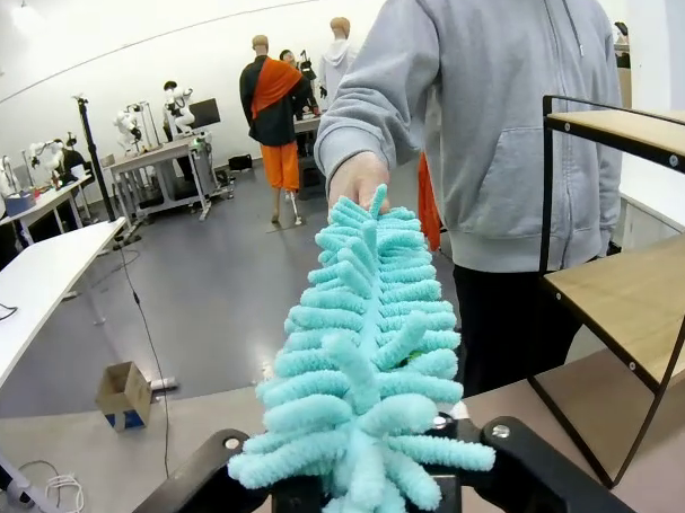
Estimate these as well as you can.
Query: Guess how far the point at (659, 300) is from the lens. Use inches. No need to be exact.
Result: 13 inches
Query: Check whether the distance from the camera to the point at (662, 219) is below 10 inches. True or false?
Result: false
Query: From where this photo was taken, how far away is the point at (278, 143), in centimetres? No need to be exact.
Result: 341 centimetres
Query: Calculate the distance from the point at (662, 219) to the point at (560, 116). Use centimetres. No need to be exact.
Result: 84 centimetres
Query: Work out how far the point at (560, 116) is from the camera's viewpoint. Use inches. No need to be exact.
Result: 13 inches
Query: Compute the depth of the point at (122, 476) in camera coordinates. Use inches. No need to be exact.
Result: 54 inches
